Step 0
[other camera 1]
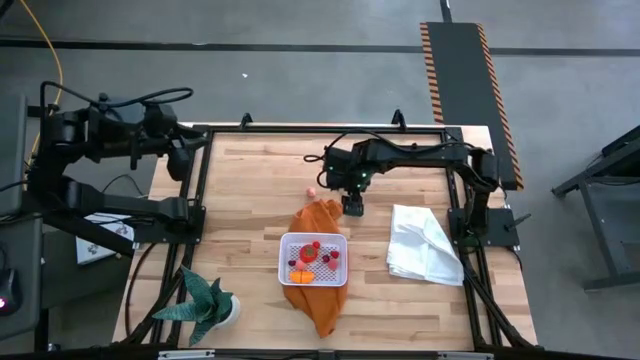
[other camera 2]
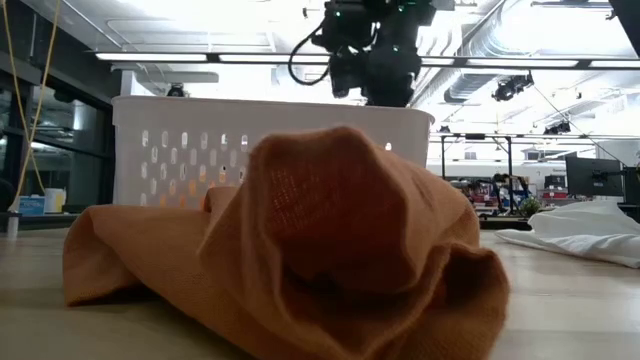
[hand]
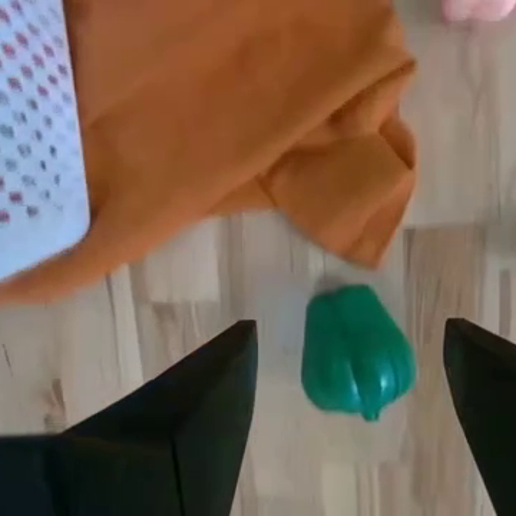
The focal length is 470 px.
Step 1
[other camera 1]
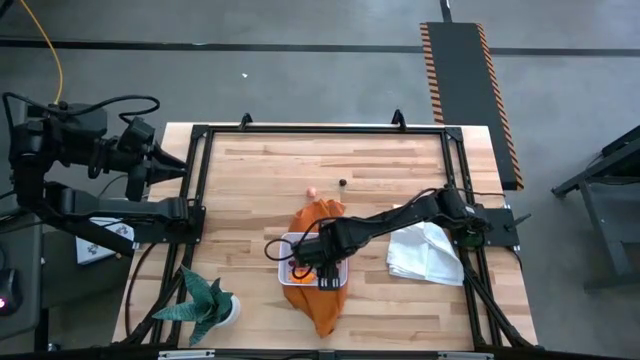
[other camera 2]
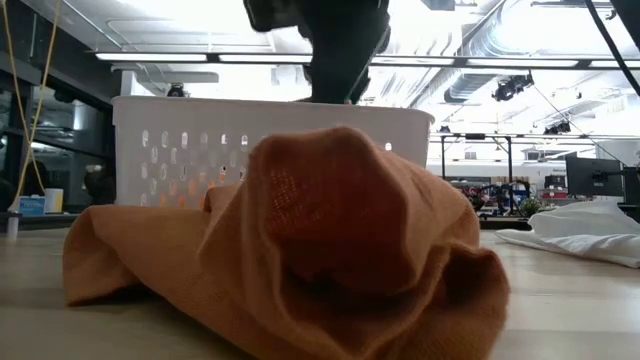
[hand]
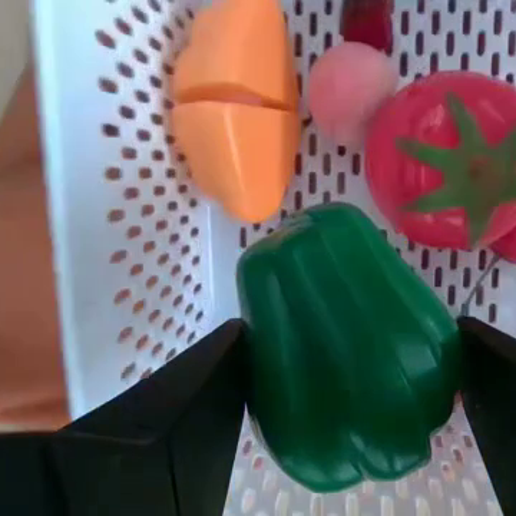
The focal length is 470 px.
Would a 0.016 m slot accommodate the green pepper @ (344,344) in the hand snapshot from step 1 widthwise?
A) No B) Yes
A
